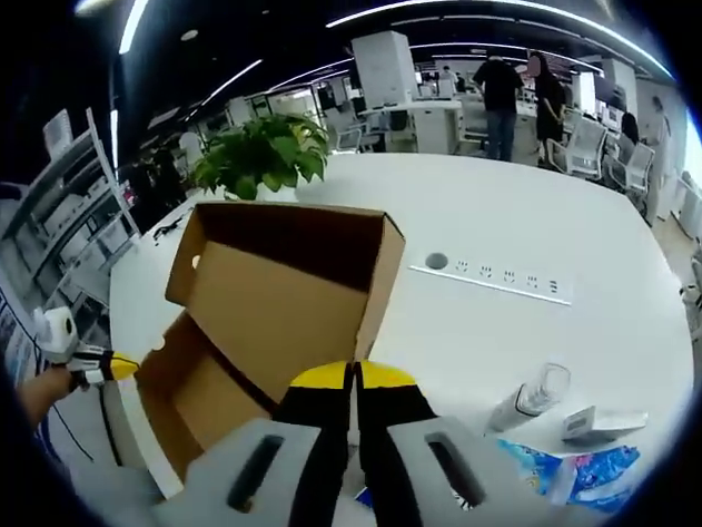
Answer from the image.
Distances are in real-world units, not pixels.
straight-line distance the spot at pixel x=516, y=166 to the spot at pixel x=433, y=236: 53 cm
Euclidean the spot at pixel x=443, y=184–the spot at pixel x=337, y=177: 37 cm
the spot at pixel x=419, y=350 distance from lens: 27 cm
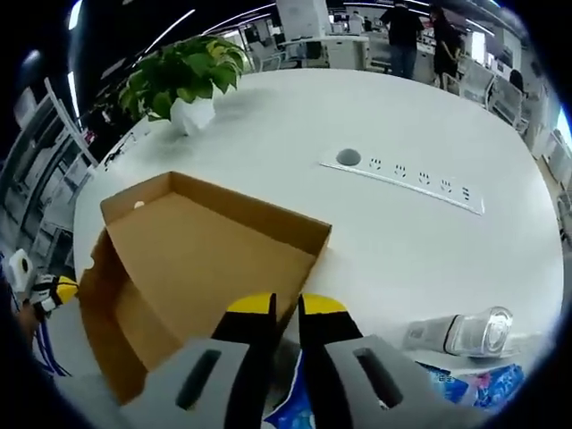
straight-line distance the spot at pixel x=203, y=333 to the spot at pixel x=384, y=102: 56 cm
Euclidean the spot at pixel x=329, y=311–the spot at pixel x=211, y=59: 51 cm
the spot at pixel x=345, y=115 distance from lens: 36 cm
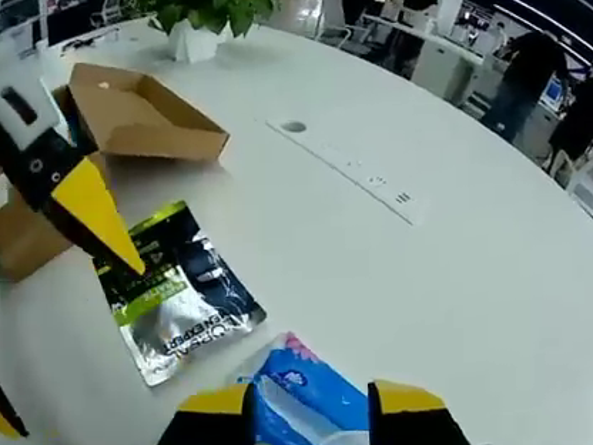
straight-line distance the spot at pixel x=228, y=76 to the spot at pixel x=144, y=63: 29 cm
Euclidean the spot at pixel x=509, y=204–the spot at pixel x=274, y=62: 67 cm
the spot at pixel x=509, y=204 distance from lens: 46 cm
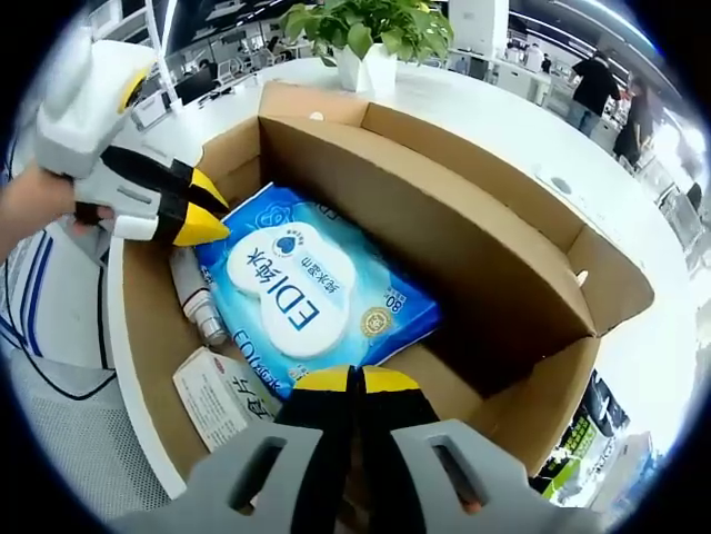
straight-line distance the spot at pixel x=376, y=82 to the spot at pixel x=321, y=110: 31 cm
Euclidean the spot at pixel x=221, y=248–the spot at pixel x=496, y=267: 19 cm
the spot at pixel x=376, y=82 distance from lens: 42 cm
